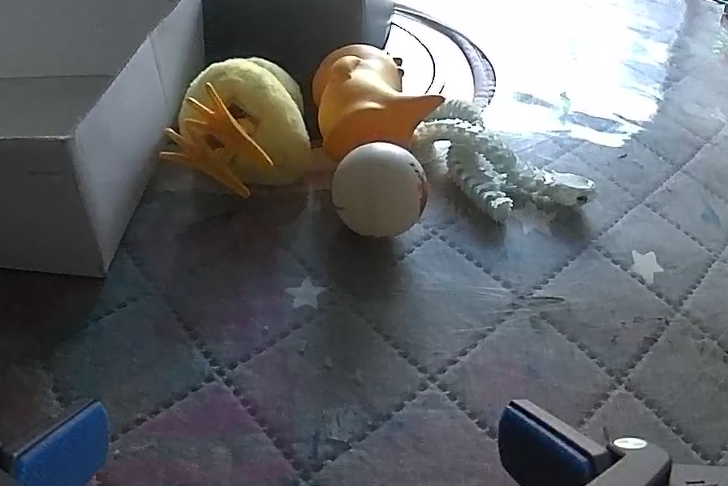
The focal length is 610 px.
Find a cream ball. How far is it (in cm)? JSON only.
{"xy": [380, 190], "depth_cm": 23.4}
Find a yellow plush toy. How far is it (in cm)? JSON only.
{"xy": [244, 121], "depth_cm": 25.7}
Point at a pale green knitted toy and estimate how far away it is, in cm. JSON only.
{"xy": [492, 174], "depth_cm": 27.8}
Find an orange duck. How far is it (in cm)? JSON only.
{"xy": [366, 105], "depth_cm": 26.0}
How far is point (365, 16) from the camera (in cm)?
34.2
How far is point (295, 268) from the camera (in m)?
0.246
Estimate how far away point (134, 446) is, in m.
0.187
